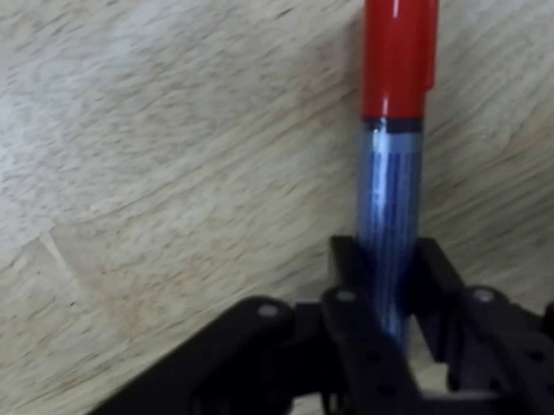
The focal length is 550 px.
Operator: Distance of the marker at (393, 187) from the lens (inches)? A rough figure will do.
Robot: It's 6 in away.
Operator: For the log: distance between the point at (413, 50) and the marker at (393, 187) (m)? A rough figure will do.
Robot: Roughly 0.04 m.
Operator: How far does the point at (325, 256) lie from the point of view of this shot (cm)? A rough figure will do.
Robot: 19 cm, roughly.
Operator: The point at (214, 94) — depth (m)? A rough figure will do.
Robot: The depth is 0.17 m.
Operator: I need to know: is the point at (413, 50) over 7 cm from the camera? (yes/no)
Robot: Yes
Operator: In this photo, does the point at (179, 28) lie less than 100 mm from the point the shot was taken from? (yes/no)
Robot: No
